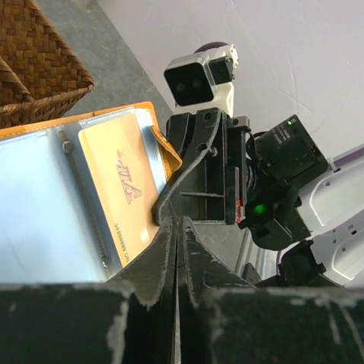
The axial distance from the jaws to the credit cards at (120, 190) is 38 mm.
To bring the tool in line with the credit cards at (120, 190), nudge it left.
